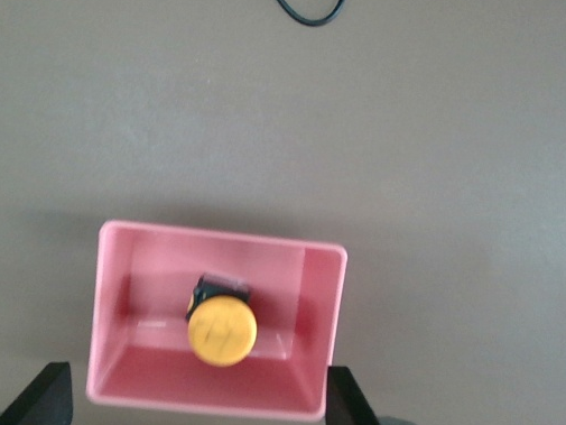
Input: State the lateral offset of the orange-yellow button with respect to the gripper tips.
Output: About 0.6 centimetres right, I think.
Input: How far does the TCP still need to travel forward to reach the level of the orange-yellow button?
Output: About 7.9 centimetres, forward only.
